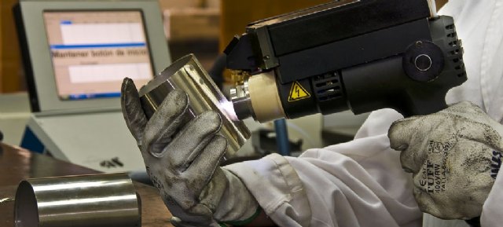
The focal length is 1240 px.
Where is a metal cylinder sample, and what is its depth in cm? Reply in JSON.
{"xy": [197, 98], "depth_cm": 158.6}
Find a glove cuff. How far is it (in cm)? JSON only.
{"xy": [236, 203], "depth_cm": 169.1}
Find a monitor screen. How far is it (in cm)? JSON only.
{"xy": [97, 52], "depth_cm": 268.1}
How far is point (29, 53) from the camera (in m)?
2.57
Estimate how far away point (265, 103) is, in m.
1.59
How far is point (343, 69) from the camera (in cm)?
156.1
